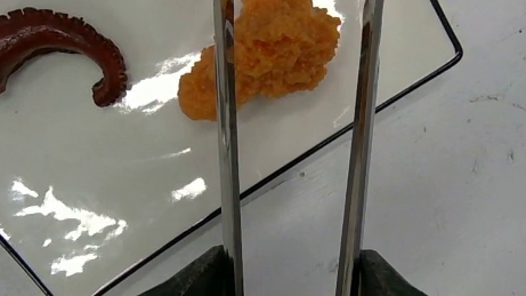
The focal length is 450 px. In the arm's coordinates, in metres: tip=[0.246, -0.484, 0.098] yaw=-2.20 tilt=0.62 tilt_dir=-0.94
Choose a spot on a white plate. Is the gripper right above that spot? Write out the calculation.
White plate: at (83, 186)
Going straight down, the gripper lands at: (265, 193)
Gap right in the image ≈ -0.081 m
Gap up in the image ≈ 0.011 m
Image right, in the arm's axes = (cos(yaw), sin(yaw)) = (cos(-2.20), sin(-2.20)) = (-0.589, -0.808)
Image up, in the arm's axes = (-sin(yaw), cos(yaw)) = (0.808, -0.589)
Move = gap right * image right + gap up * image up = -0.081 * (-0.589, -0.808) + 0.011 * (0.808, -0.589) = (0.057, 0.059) m
Goal = tip + move = (0.246, -0.484) + (0.057, 0.059) = (0.303, -0.425) m
Distance to move = sqrt(0.057^2 + 0.059^2) = 0.082 m
Lined up (within 0.02 m)? 0.082 >= 0.02, so no
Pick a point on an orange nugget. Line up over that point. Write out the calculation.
Orange nugget: at (286, 44)
Going straight down, the gripper lands at: (265, 193)
Gap right in the image ≈ 0.004 m
Gap up in the image ≈ 0.069 m
Image right, in the arm's axes = (cos(yaw), sin(yaw)) = (cos(-2.20), sin(-2.20)) = (-0.589, -0.808)
Image up, in the arm's axes = (-sin(yaw), cos(yaw)) = (0.808, -0.589)
Move = gap right * image right + gap up * image up = 0.004 * (-0.589, -0.808) + 0.069 * (0.808, -0.589) = (0.053, -0.044) m
Goal = tip + move = (0.246, -0.484) + (0.053, -0.044) = (0.299, -0.528) m
Distance to move = sqrt(0.053^2 + (-0.044)^2) = 0.069 m
Lined up before the move (within 0.02 m)? 0.069 >= 0.02, so no
